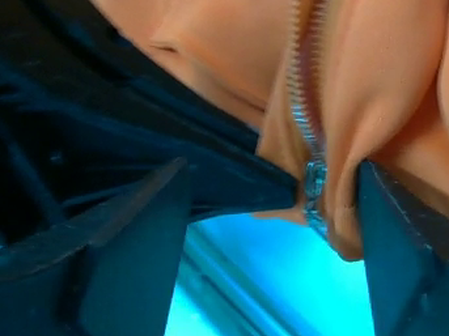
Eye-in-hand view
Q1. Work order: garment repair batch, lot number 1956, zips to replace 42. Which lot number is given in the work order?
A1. Lot number 1956.

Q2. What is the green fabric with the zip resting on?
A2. The fabric is orange, not green; it's over a bright blue surface.

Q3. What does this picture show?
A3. A close-up of a gripper with dark jaws near a zip on orange fabric, above a bright blue surface.

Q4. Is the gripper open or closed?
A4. The gripper is open, with its two jaws apart.

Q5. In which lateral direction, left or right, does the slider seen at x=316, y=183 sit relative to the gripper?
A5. right

